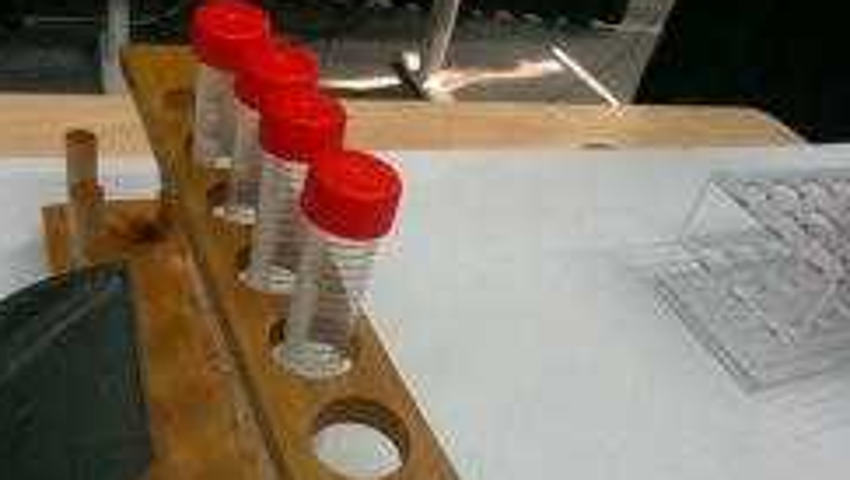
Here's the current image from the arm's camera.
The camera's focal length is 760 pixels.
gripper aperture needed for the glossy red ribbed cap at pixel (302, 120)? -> 1.9 centimeters
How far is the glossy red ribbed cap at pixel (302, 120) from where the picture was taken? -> 17.7 centimeters
